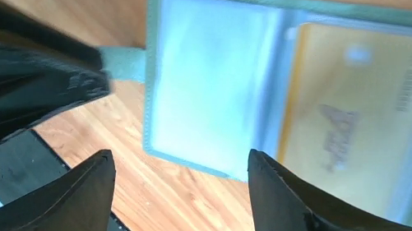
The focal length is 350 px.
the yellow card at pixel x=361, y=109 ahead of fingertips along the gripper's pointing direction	0.018 metres
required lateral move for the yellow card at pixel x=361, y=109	Right
